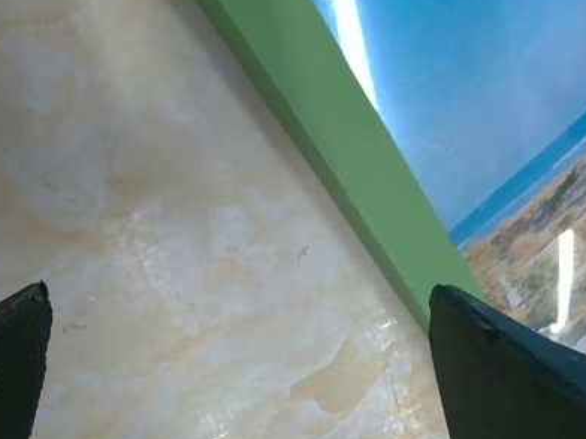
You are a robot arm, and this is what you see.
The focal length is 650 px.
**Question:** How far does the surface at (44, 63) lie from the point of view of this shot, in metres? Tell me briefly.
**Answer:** The surface at (44, 63) is at a depth of 0.158 m.

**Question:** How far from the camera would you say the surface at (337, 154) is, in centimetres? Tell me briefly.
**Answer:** Seen from the camera, the surface at (337, 154) lies at a depth of 19.3 cm.

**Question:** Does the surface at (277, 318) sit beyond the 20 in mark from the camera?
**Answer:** No

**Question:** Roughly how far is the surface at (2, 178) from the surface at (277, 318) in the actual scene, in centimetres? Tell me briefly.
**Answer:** A string stretched from the surface at (2, 178) to the surface at (277, 318) would measure 9.8 cm.

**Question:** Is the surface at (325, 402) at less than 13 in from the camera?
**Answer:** Yes

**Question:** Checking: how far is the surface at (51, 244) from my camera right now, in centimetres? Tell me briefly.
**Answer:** Measured from the camera, the surface at (51, 244) is 17.5 cm away.

